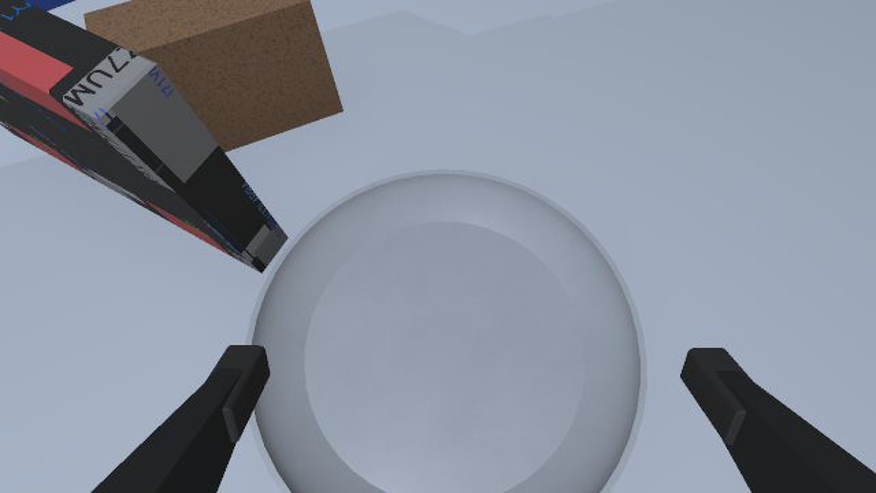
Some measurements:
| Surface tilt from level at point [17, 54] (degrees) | 0 |
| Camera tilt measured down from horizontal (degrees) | 66 |
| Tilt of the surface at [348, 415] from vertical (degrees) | 90 |
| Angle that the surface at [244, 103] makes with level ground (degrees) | 90 |
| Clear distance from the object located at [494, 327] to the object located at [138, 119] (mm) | 13 |
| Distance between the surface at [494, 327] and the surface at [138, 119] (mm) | 143 |
